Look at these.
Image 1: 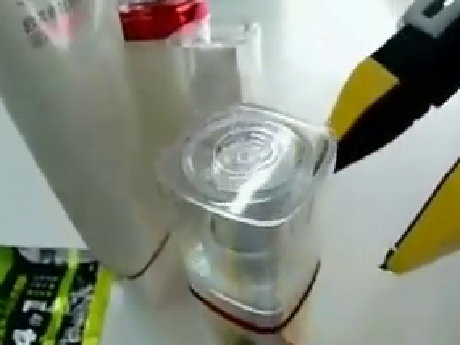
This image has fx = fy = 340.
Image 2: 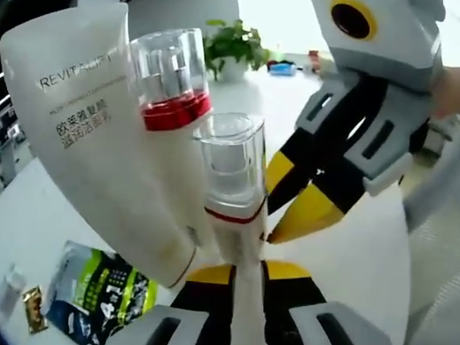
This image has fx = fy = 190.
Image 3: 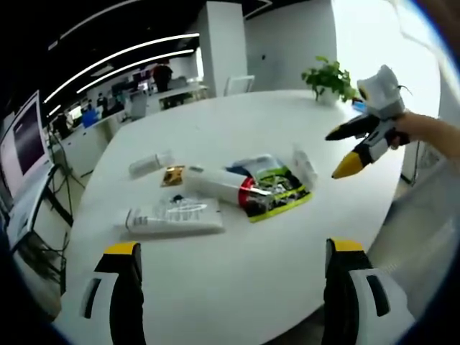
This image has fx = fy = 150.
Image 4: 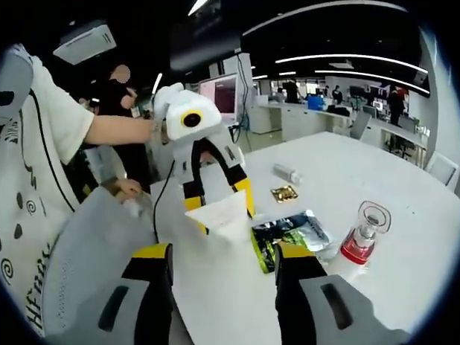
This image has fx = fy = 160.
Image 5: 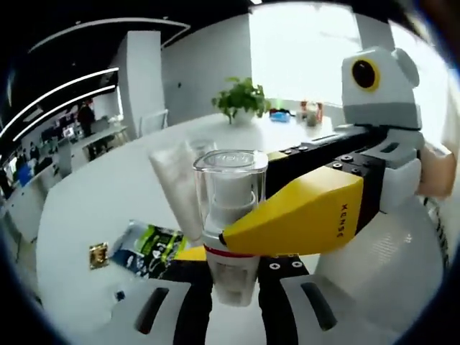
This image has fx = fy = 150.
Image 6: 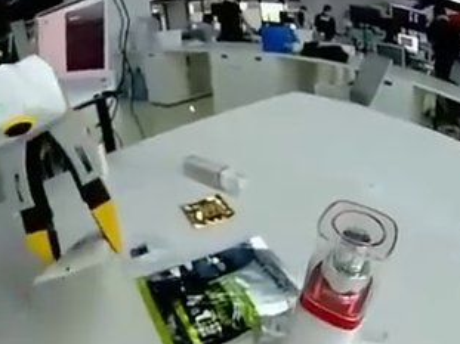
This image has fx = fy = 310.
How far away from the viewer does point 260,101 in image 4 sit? 3341 mm
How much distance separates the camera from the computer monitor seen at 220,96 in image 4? 727 mm
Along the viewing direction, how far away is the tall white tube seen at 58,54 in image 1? 83 mm
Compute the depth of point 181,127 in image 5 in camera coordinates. 1086 mm
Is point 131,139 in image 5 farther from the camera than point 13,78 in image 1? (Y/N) Y
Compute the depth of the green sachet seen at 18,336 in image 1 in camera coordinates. 149 mm
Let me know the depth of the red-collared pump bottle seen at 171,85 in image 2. 84 mm
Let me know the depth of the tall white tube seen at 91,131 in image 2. 53 mm
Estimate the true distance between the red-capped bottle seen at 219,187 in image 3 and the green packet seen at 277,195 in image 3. 98 mm
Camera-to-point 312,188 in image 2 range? 93 mm
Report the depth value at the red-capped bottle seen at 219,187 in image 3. 242 mm
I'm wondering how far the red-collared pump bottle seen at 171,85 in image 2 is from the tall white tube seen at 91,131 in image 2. 47 mm
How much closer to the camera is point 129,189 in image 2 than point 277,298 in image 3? 54 mm
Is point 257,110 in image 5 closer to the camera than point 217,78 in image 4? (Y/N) N
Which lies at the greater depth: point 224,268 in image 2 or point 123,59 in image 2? point 224,268 in image 2
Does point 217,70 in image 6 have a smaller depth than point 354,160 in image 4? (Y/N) N
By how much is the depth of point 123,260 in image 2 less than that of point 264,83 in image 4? 4385 mm
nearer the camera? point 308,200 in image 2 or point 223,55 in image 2 point 308,200 in image 2
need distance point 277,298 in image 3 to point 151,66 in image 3 5610 mm
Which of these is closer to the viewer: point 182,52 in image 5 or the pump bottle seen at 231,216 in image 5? the pump bottle seen at 231,216 in image 5
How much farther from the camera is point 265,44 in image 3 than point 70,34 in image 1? 2299 mm
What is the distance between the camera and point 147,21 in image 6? 3523 mm
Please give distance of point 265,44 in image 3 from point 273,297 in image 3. 3734 mm
